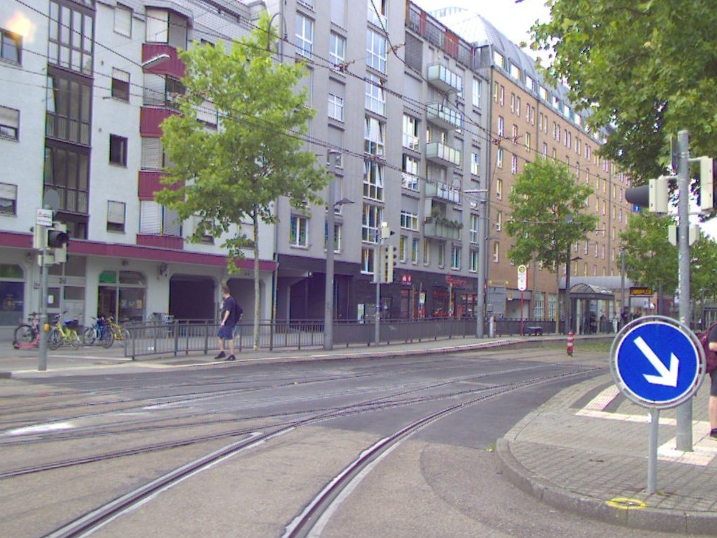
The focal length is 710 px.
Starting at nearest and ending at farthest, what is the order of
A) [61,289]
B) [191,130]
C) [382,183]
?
[191,130]
[61,289]
[382,183]

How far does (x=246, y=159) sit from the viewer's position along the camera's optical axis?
20.3 metres

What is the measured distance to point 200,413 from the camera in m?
9.29

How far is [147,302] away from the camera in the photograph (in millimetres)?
31859

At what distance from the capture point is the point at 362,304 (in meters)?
46.6

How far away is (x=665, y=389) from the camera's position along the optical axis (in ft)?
17.9

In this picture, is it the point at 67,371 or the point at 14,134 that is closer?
the point at 67,371

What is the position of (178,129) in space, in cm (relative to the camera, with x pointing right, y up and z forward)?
(-533, 394, 2085)

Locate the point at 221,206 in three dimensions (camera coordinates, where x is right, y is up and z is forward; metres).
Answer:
(-3.95, 1.72, 20.25)

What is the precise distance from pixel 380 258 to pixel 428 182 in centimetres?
2696

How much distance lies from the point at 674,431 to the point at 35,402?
326 inches

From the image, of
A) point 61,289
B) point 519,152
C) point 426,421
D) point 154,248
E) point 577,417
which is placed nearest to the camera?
point 426,421

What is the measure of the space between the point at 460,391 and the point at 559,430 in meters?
4.11

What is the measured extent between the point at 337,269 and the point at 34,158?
20.9m

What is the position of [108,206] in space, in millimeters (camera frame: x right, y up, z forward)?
(-10799, 2609, 30183)

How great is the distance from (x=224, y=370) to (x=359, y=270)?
31.3m

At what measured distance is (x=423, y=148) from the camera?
5358 cm

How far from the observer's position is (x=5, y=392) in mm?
10614

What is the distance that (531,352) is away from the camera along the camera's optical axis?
85.9 ft

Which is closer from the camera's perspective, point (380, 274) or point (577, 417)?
point (577, 417)

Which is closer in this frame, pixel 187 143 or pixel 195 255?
pixel 187 143

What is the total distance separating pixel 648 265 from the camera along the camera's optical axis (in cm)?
5968

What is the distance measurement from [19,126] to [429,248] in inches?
1319
